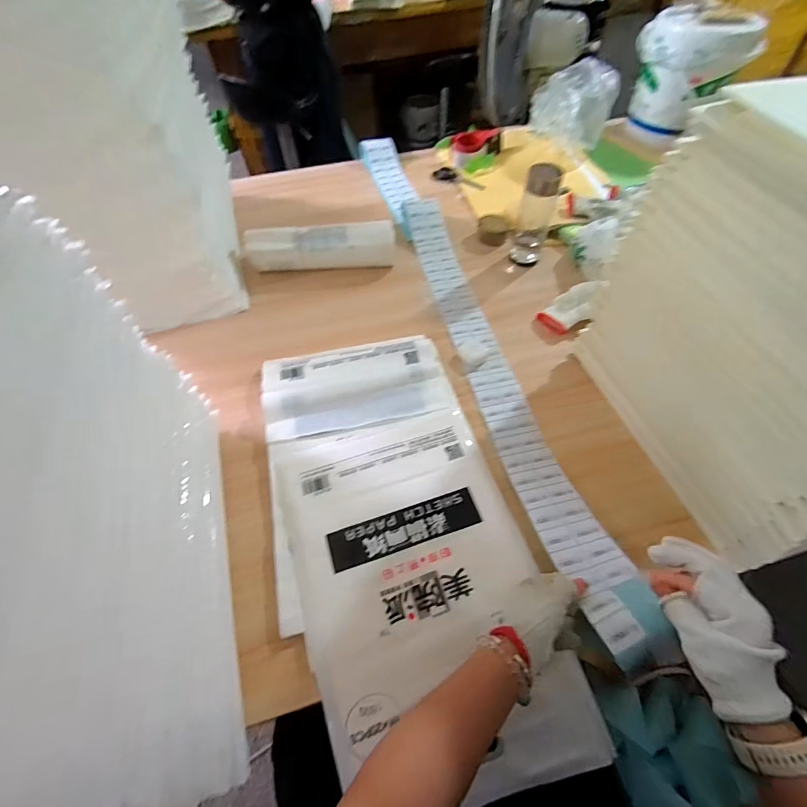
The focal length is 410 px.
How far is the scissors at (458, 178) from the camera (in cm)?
109.8
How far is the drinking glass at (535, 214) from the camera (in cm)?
84.4
